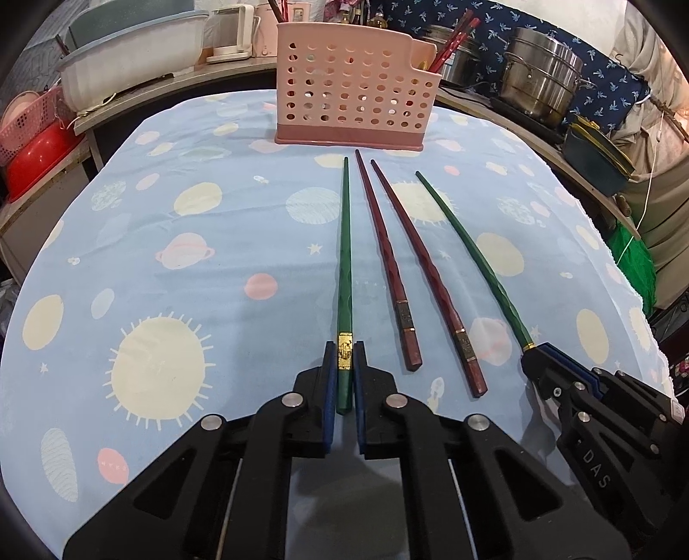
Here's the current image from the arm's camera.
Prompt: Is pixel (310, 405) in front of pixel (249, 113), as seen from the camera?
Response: yes

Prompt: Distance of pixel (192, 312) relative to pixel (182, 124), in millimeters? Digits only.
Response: 340

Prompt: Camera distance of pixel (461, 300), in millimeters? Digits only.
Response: 163

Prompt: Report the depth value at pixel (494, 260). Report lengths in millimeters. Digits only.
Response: 192

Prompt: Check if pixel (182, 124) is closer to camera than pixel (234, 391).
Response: no

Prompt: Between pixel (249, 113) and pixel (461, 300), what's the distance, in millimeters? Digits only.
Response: 368

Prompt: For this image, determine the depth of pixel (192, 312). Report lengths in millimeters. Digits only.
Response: 134

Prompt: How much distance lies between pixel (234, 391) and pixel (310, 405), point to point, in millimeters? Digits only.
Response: 55

